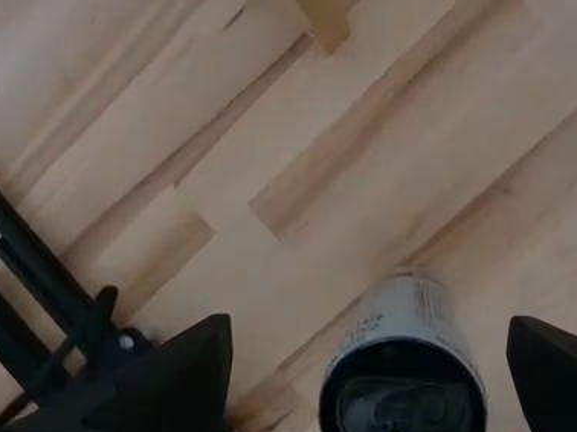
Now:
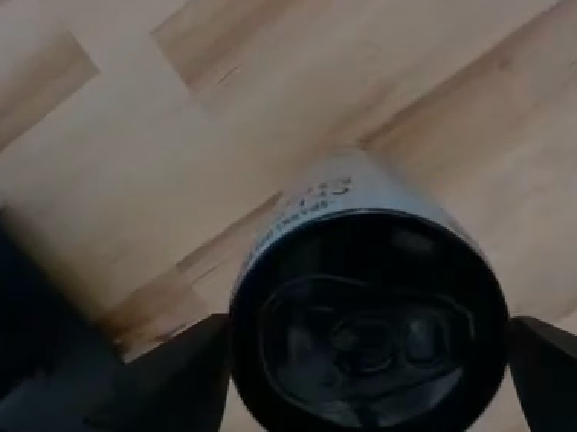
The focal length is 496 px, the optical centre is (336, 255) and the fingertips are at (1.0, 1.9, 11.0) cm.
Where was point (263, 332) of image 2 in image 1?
[339, 412]
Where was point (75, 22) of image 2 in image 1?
[199, 204]
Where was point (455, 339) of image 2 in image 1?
[456, 408]
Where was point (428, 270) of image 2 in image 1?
[436, 369]
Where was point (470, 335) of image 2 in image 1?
[465, 404]
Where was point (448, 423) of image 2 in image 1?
out of view
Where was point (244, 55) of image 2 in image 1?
[313, 211]
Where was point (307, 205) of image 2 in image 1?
[354, 337]
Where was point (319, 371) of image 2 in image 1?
out of view
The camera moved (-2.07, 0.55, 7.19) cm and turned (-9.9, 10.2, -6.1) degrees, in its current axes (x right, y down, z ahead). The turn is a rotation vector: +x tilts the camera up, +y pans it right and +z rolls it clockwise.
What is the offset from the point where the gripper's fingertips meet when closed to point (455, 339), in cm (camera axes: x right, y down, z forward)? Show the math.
In image 1: (456, 408)
Lens distortion: small
With the camera's turn undone = (456, 408) rotated by (9.9, -10.2, 6.1) degrees = (351, 322)
Shift in x = 351 - 455 = -104 px
Pixels from centre = 351 - 336 = 15 px
Depth = (focal length * move right - pixels from centre * move ahead) / shift = (496 * (-2.07) - 15 * 7.19) / (-104) = (-1026.72 - 107.85) / (-104) = -1134.57 / (-104) = 10.9 cm
Right of the camera = (x - centre x) * depth / focal length = (455 - 336) * 10.9 / 496 = 2.6 cm
Down from the camera = (y - centre y) * depth / focal length = (339 - 255) * 10.9 / 496 = 1.8 cm
Offset = (right, down, depth) - fingertips = (2.6, 1.8, 10.9) - (1.0, 1.9, 11.0) = (1.6, -0.1, -0.1) cm
Between the fingers? yes
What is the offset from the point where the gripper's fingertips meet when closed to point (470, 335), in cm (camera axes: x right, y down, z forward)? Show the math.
In image 1: (465, 404)
Lens distortion: small
With the camera's turn undone = (465, 404) rotated by (9.9, -10.2, 6.1) degrees = (360, 319)
Shift in x = 360 - 470 = -110 px
Pixels from centre = 360 - 336 = 24 px
Depth = (focal length * move right - pixels from centre * move ahead) / shift = (496 * (-2.07) - 24 * 7.19) / (-110) = (-1026.72 - 172.56) / (-110) = -1199.28 / (-110) = 10.9 cm
Right of the camera = (x - centre x) * depth / focal length = (470 - 336) * 10.9 / 496 = 2.9 cm
Down from the camera = (y - centre y) * depth / focal length = (335 - 255) * 10.9 / 496 = 1.8 cm
Offset = (right, down, depth) - fingertips = (2.9, 1.8, 10.9) - (1.0, 1.9, 11.0) = (1.9, -0.1, -0.1) cm
Between the fingers? yes
